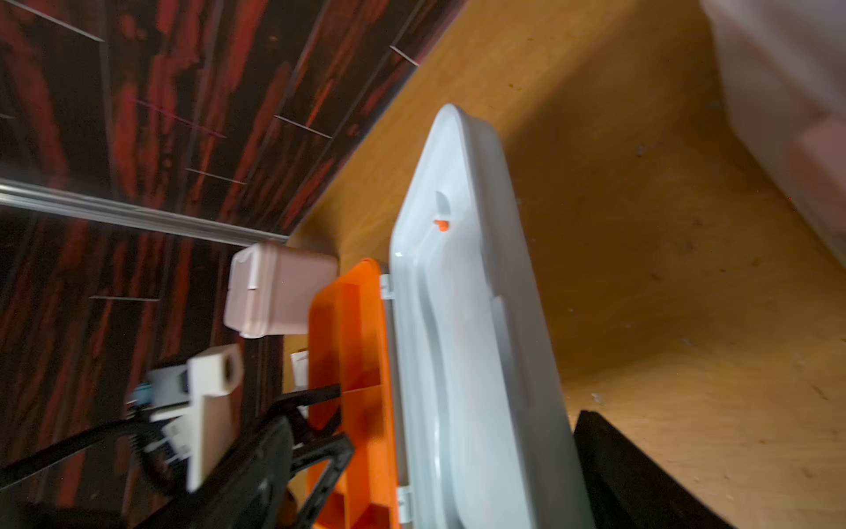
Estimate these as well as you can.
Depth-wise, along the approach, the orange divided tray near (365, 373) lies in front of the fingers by 155 mm.
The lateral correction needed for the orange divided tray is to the left.
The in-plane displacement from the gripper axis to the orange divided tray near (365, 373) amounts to 64 mm left and 136 mm down.
